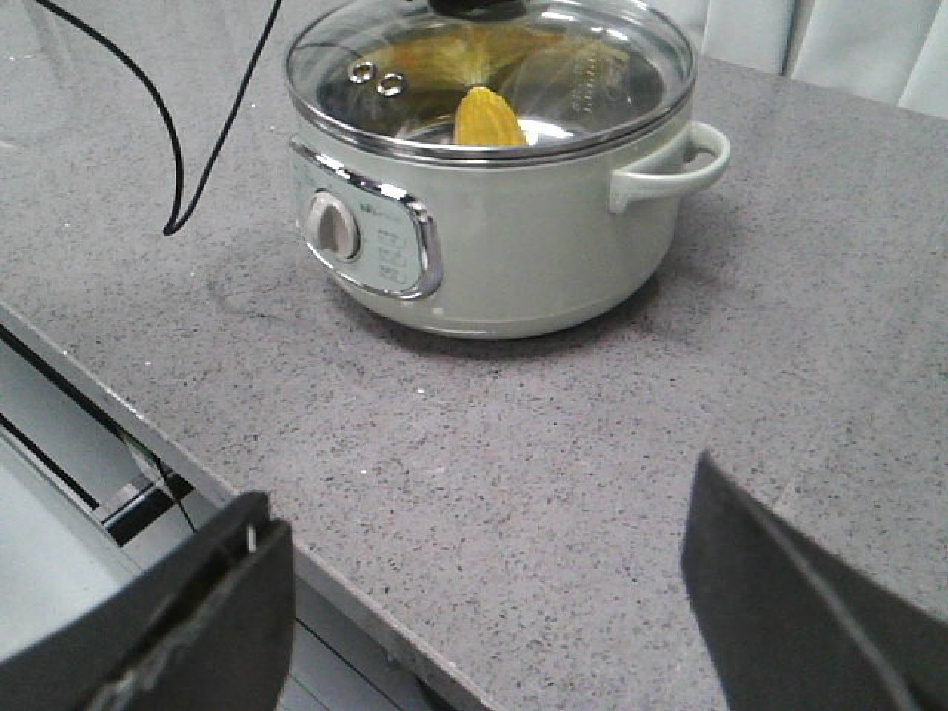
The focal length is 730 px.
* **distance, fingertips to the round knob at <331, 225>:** 30.5 cm
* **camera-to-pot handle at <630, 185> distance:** 36.6 cm
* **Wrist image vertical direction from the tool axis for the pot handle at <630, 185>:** up
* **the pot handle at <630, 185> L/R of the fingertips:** right
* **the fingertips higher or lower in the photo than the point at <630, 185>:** lower
